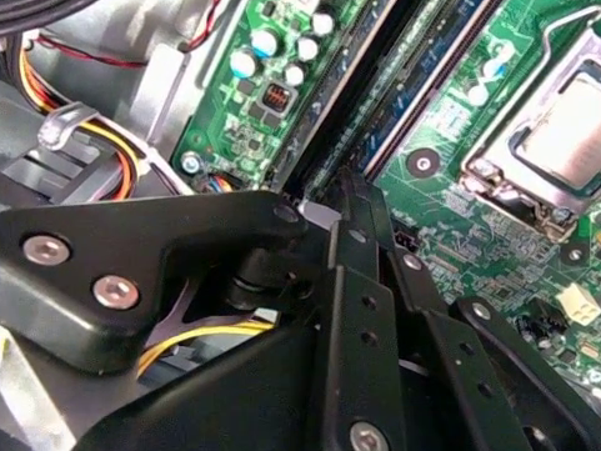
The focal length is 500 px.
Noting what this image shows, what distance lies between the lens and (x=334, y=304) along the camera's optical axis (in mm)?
90

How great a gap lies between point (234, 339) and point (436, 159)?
0.13 metres

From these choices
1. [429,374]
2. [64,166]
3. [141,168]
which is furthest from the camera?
[64,166]

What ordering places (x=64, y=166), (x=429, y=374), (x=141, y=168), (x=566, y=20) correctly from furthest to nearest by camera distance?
(x=64, y=166)
(x=141, y=168)
(x=566, y=20)
(x=429, y=374)

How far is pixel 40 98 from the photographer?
0.15 m

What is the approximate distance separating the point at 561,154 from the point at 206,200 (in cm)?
12.8

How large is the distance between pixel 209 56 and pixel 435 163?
89 mm

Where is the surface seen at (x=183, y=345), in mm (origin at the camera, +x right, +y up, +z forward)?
(-57, -59, 244)

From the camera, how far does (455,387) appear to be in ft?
0.27

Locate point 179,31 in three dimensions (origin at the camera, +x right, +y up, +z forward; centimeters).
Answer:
(-4.2, 6.8, 17.5)

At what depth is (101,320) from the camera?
6.9 centimetres

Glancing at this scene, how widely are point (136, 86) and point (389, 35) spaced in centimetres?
9.4

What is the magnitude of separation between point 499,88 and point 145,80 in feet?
0.40

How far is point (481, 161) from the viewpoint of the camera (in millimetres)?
176

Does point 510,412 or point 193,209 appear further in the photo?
point 193,209

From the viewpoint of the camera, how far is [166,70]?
0.573ft

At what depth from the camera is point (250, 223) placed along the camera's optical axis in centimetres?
10.9

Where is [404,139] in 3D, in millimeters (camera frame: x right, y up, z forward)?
(37, 31, 176)

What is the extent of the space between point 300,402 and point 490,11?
0.443 feet

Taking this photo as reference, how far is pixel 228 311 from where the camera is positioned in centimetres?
11.1

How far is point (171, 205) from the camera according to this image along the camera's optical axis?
10.1 centimetres

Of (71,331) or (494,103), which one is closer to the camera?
(71,331)

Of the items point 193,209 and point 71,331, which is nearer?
point 71,331
